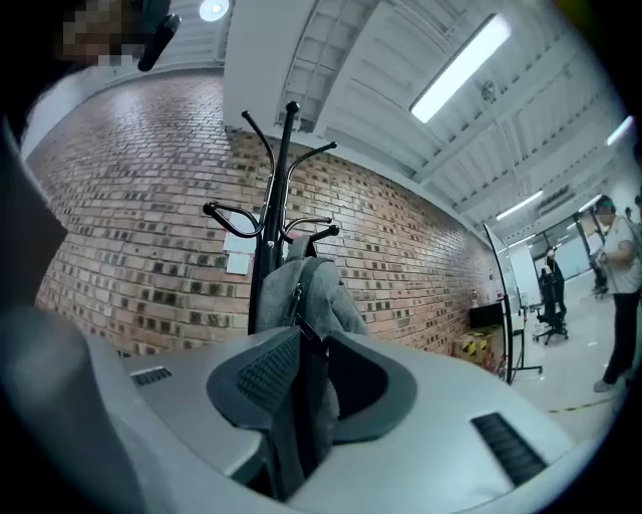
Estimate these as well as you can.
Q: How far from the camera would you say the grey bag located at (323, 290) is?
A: 12.8 cm
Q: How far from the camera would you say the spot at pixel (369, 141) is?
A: 137.4 cm
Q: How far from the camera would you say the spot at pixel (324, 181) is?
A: 96.3 cm
